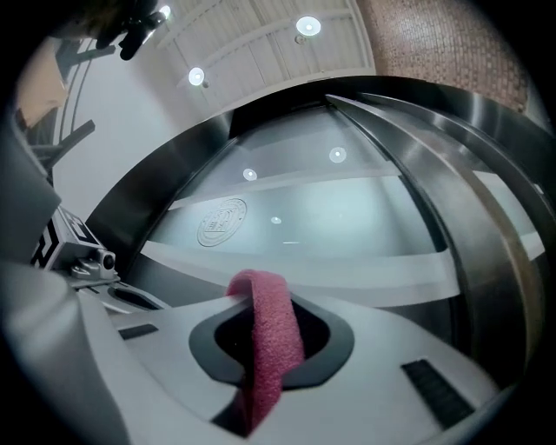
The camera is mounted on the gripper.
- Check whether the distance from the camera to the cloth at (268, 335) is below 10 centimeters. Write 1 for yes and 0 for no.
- 1
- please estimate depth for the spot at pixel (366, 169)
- around 19.7 centimeters
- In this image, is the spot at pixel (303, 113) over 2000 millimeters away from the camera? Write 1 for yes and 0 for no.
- 0
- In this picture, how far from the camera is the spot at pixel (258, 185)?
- around 27.5 centimeters
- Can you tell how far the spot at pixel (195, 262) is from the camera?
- around 18.9 centimeters
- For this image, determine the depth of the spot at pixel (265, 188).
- around 25.9 centimeters
